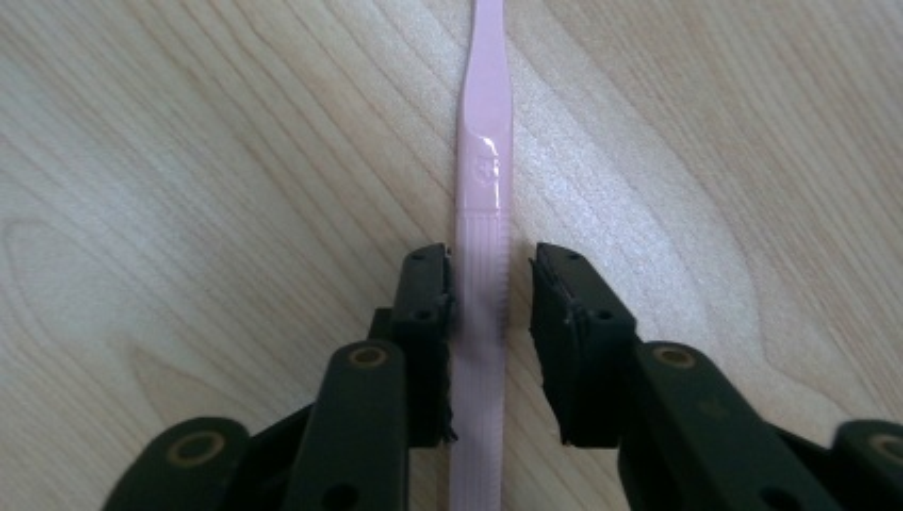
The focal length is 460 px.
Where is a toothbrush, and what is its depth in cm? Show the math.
Position in the image: (484, 113)
Edges: (457, 254), (508, 256)
Span in pixels = sqrt((508 - 457)**2 + (256 - 254)**2) = 51 px
True span ~ 1.1 cm
Depth = focal length * true span / span in pixels = 460 * 1.1 / 51 = 9.9 cm
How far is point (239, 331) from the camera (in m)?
0.116
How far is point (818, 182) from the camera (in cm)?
11.3
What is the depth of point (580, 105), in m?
0.111
